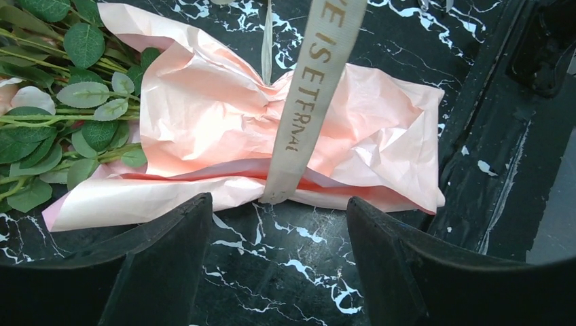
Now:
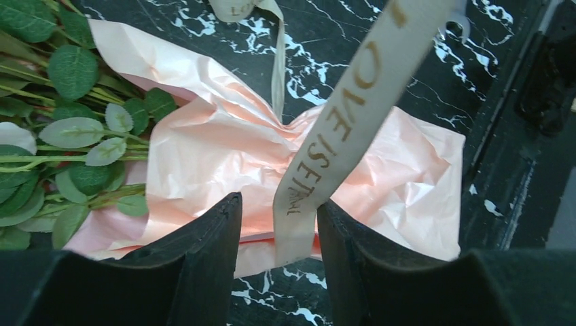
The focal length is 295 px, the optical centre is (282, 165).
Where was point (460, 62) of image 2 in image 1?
[446, 30]
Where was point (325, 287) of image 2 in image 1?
[316, 241]
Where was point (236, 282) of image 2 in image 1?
[229, 232]
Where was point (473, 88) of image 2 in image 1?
[460, 54]
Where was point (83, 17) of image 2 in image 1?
[94, 3]
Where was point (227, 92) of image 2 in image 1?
[214, 56]
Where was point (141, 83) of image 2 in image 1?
[135, 44]
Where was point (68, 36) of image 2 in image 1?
[81, 16]
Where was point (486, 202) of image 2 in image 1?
[480, 162]
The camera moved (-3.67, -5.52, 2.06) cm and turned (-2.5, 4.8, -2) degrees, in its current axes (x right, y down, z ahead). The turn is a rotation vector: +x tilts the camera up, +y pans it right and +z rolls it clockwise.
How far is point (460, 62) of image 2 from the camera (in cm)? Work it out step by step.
In image 1: (446, 30)
Lens distortion: small
Corrected for the turn = (446, 30) rotated by (2.5, -4.8, 2) degrees = (423, 26)
Shift in x = 423 − 460 = -37 px
Pixels from centre = 423 − 282 = 141 px
Depth = (focal length × move right − pixels from centre × move ahead) ÷ shift = (295 × (-3.67) − 141 × 2.06) ÷ (-37) = (-1082.65 − 290.46) ÷ (-37) = -1373.11 ÷ (-37) = 37.1 cm
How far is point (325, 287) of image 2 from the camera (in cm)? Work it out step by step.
In image 1: (316, 241)
Lens distortion: small
Corrected for the turn = (316, 241) rotated by (2.5, -4.8, 2) degrees = (289, 228)
Shift in y = 228 − 287 = -59 px
Pixels from centre = 228 − 165 = 63 px
Depth = (focal length × move down − pixels from centre × move ahead) ÷ shift = (295 × (-5.52) − 63 × 2.06) ÷ (-59) = (-1628.4 − 129.78) ÷ (-59) = -1758.18 ÷ (-59) = 29.8 cm
